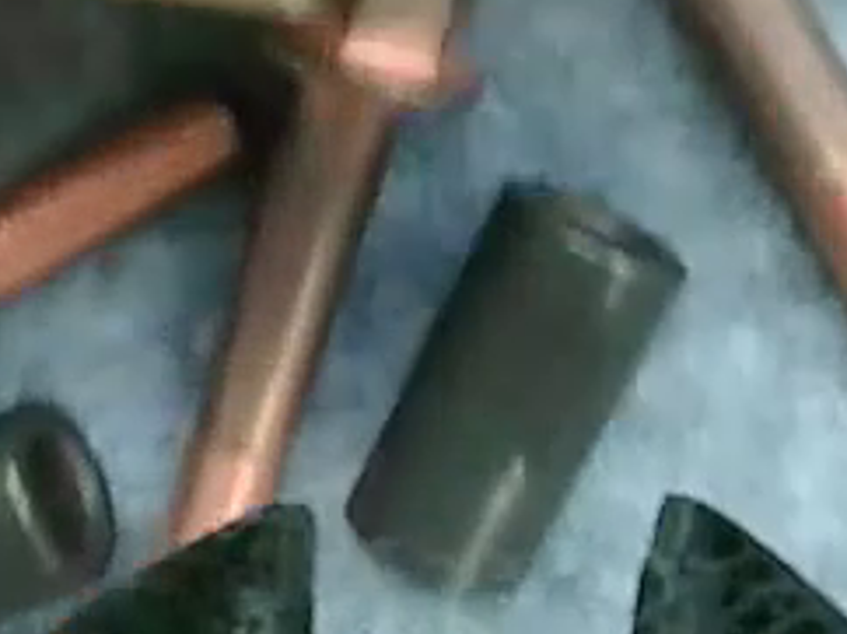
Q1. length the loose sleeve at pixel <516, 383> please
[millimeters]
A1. 39 millimeters

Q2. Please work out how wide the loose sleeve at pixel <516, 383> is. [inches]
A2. 0.7 inches

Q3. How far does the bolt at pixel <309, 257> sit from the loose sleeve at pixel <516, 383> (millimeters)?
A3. 21 millimeters

